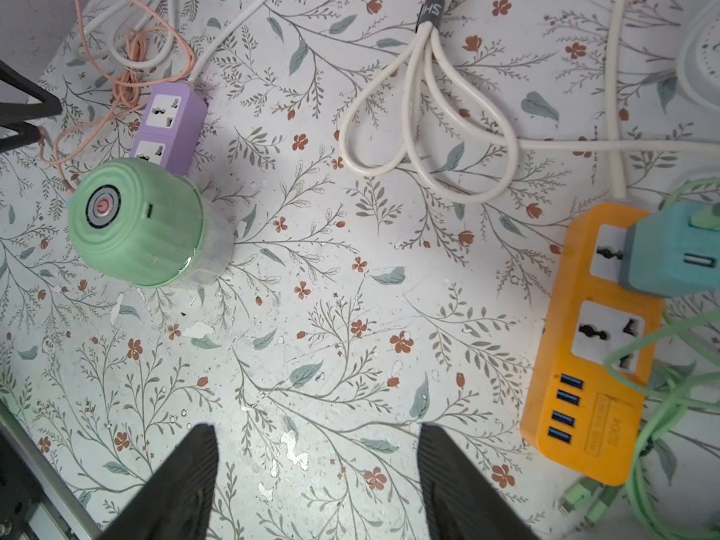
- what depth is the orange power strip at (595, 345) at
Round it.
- 23 cm
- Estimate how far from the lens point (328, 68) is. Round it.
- 33 cm
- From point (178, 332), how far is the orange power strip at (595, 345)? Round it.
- 33 cm
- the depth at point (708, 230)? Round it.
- 19 cm
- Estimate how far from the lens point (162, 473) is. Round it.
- 7 cm
